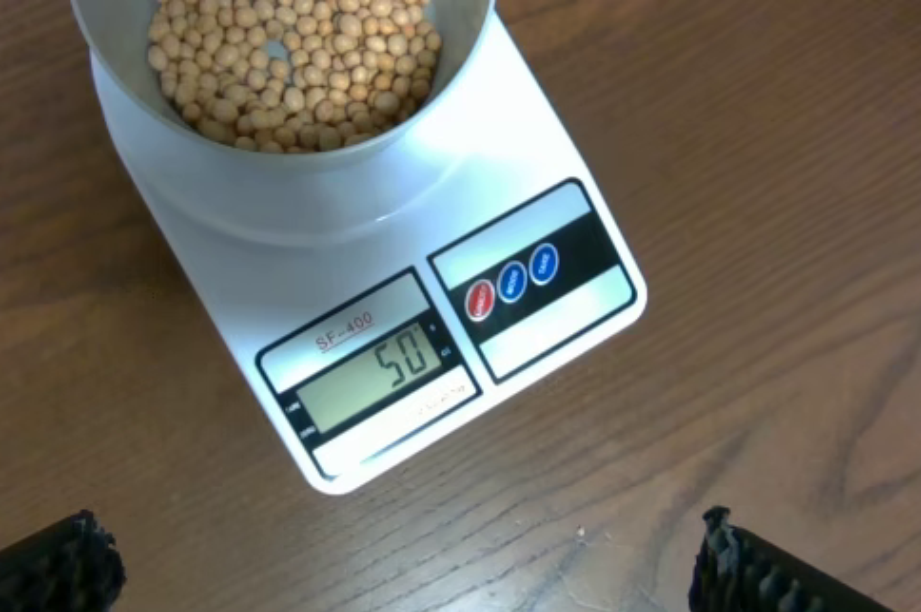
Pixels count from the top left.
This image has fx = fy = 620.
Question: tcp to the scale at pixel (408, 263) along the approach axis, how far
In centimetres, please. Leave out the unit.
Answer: 14.9

